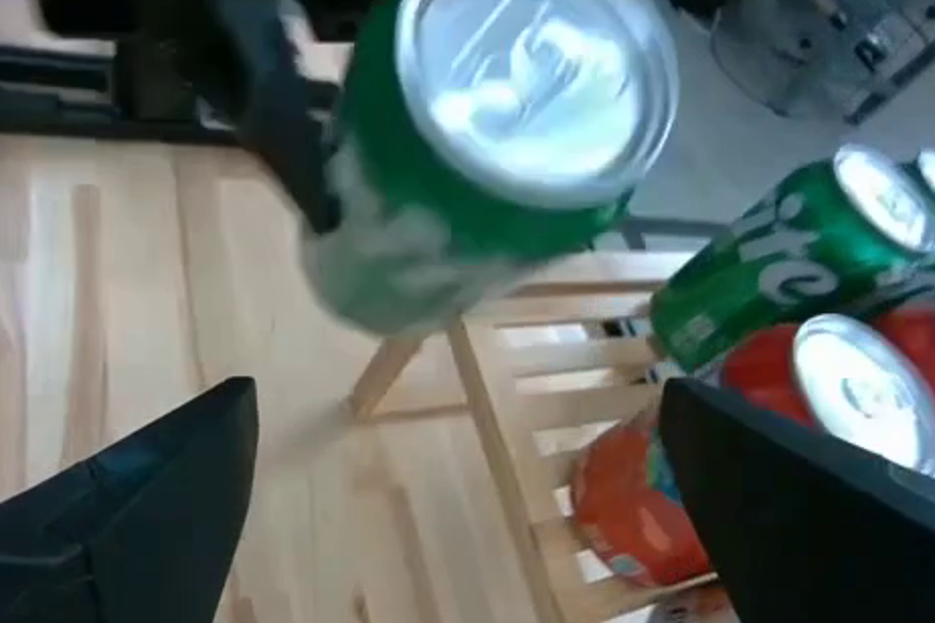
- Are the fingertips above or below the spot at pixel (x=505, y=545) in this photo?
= Above
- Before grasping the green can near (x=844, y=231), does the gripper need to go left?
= No
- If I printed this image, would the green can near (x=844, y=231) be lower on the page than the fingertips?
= No
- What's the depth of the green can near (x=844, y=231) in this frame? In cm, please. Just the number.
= 26
